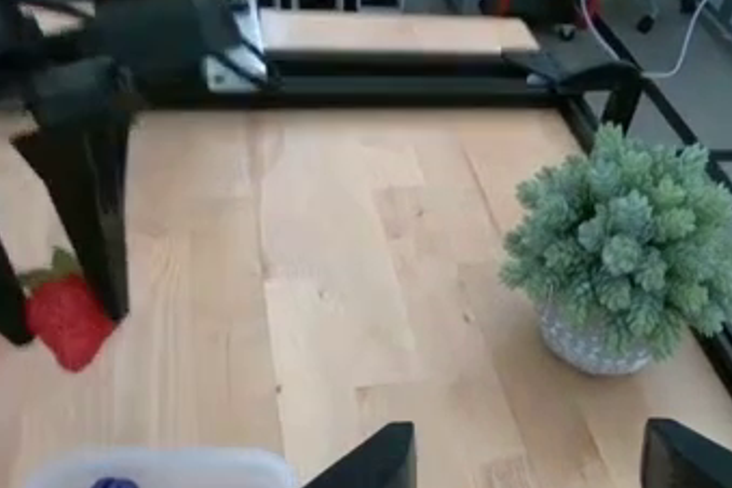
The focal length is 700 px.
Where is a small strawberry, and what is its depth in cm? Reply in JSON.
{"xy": [72, 324], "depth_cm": 24.8}
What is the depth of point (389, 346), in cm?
46.0
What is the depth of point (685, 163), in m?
0.424
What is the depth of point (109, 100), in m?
0.213
